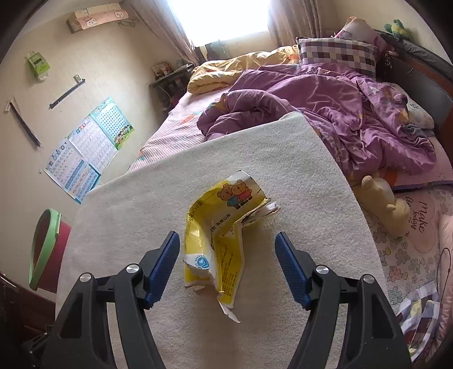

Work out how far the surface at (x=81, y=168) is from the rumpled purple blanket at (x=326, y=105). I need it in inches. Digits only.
76
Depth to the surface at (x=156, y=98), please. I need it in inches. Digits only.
88
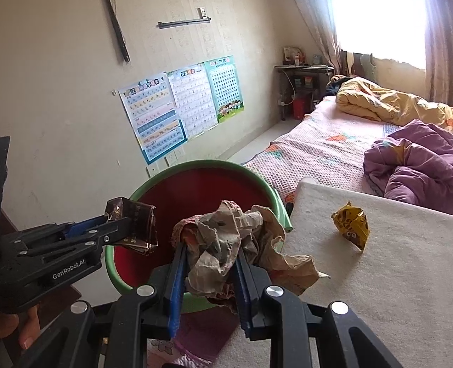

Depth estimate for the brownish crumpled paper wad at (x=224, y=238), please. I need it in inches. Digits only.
4
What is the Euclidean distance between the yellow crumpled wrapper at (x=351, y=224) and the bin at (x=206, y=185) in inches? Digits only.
9
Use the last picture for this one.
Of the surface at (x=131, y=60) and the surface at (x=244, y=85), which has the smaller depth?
surface at (x=131, y=60)
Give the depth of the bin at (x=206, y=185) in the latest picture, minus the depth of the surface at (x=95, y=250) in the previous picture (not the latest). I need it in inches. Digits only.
6
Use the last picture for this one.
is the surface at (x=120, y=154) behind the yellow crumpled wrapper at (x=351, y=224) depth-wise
yes
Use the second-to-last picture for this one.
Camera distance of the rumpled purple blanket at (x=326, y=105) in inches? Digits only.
24
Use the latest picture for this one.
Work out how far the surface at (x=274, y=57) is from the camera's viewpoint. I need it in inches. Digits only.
89
